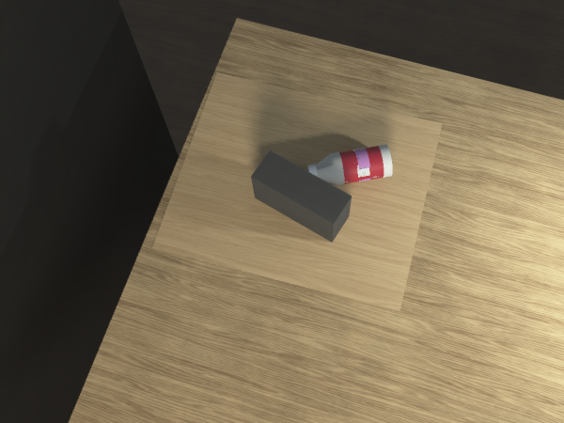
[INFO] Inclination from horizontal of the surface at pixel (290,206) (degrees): 90
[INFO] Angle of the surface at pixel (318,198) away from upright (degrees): 90
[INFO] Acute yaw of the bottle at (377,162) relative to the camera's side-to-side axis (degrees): 10
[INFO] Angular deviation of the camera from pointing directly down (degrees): 23
